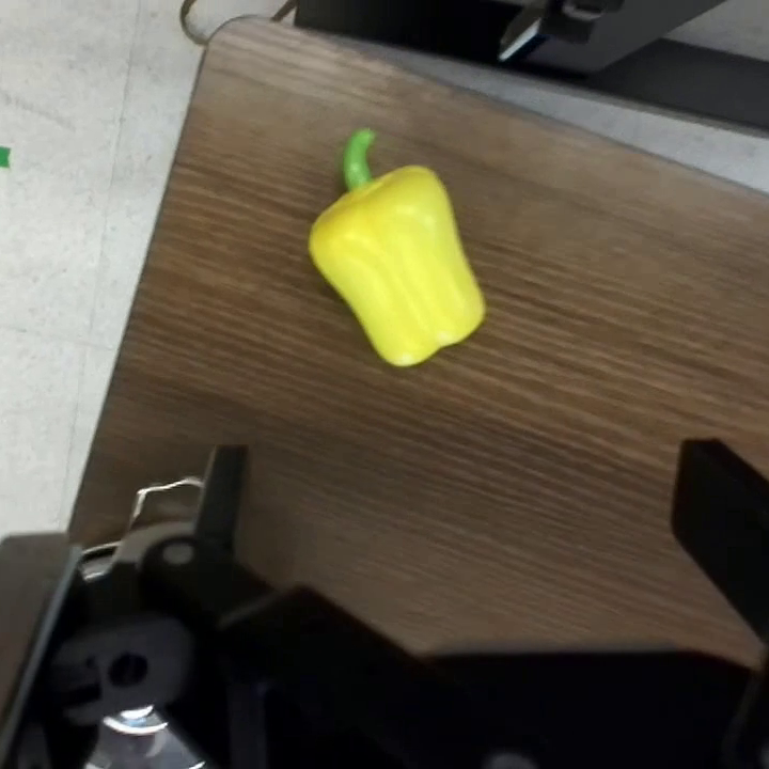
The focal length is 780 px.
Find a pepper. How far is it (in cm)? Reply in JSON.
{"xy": [397, 262], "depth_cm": 22.8}
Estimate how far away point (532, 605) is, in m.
0.30
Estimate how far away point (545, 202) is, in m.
0.27
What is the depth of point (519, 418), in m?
0.29
